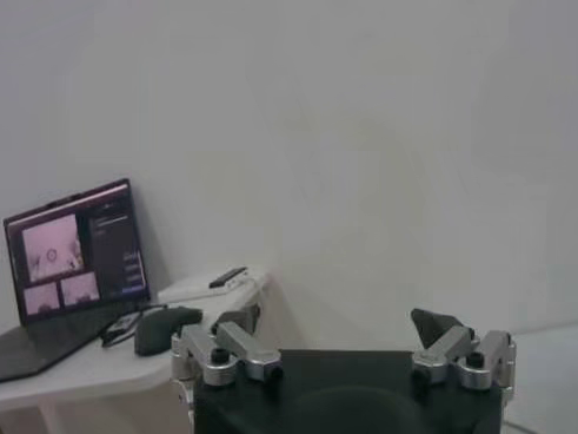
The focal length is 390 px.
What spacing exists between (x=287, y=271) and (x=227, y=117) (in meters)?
0.315

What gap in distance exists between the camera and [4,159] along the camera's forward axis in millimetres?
947

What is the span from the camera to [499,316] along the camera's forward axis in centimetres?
63.1

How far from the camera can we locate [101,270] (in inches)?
33.52

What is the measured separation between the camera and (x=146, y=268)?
0.861 metres

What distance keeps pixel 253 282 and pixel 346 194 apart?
232 mm

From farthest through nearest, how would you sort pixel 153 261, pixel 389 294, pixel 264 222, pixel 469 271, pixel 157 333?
pixel 153 261 → pixel 264 222 → pixel 389 294 → pixel 469 271 → pixel 157 333

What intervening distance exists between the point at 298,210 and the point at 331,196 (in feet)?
0.227

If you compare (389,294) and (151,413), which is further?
(151,413)

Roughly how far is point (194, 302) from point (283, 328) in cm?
18.9

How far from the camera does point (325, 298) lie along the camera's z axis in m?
0.734

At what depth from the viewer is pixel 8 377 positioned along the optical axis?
22.77 inches

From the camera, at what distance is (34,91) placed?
88.6cm

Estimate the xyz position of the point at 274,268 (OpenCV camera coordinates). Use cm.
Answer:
(-2.6, 10.0, 76.0)

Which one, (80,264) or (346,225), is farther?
(80,264)

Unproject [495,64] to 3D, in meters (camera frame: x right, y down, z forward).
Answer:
(0.323, -0.239, 0.578)

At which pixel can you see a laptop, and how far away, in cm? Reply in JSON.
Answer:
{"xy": [67, 255], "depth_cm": 88.7}

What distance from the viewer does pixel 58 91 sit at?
0.866m
